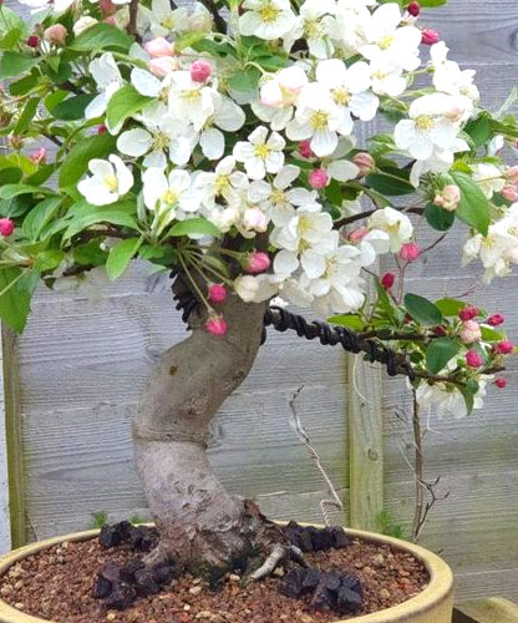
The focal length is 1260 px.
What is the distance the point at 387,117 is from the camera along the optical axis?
1.13m

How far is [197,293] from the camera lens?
44.9 inches

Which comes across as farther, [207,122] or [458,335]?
[458,335]

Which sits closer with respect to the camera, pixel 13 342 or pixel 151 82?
pixel 151 82

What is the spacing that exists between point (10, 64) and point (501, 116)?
476mm

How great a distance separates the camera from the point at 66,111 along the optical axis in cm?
112

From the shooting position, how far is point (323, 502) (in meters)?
1.85

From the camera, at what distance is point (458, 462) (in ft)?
7.21

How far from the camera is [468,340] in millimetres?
1255

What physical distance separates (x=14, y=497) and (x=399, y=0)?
3.72ft

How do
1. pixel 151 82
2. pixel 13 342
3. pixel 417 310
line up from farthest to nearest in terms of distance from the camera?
pixel 13 342, pixel 417 310, pixel 151 82

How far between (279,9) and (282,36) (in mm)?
24

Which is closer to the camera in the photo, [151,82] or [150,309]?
[151,82]

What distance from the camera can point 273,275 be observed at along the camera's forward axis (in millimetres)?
1093

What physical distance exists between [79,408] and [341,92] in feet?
3.59

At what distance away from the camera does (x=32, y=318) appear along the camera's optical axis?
6.40 ft

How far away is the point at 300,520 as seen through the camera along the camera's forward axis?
2073 mm

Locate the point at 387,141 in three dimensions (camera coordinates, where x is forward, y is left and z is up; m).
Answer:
(1.11, -0.11, 0.15)

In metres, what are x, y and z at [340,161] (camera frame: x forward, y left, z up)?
(1.07, -0.07, 0.13)

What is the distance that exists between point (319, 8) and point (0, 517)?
1142 mm

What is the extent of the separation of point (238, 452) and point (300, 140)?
1.11 metres

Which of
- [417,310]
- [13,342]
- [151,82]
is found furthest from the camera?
[13,342]

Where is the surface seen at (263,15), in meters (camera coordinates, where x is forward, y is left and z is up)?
(1.01, 0.00, 0.24)
